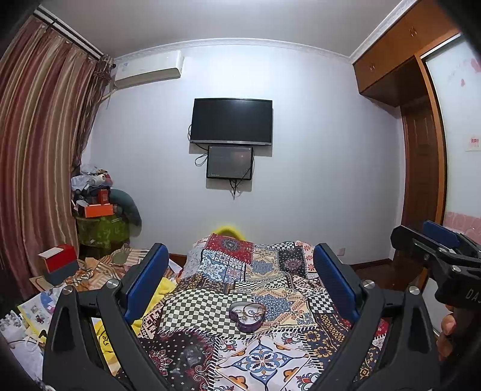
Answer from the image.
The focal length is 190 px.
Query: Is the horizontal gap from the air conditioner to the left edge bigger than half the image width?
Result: No
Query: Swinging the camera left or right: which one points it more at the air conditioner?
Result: Left
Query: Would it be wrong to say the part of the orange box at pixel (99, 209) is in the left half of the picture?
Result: No
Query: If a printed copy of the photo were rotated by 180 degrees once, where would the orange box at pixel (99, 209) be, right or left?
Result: Right
